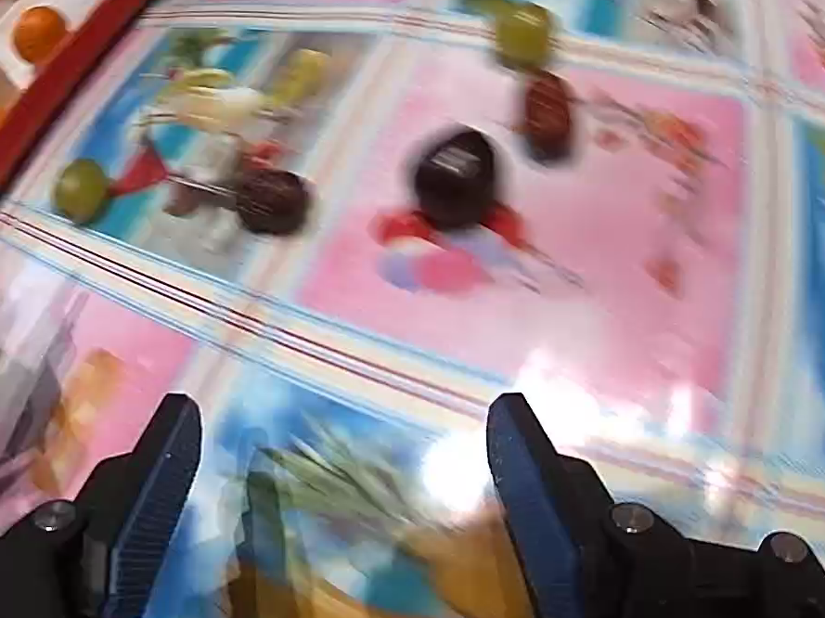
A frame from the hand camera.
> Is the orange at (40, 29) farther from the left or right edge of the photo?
right
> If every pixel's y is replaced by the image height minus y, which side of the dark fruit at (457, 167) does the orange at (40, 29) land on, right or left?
left
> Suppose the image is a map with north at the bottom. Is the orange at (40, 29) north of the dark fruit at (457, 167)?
no
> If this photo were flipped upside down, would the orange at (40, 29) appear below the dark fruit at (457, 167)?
yes
